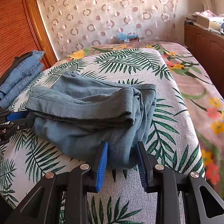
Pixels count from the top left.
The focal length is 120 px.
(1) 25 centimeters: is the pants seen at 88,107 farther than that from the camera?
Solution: no
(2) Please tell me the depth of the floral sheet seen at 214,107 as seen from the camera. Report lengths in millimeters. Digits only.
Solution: 418
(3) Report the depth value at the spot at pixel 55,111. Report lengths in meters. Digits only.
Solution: 0.155
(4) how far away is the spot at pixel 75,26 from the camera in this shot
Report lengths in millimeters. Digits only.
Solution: 1586
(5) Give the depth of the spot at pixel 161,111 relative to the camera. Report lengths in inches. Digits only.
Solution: 6.2
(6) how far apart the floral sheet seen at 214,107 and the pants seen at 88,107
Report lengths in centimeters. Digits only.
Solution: 59.2
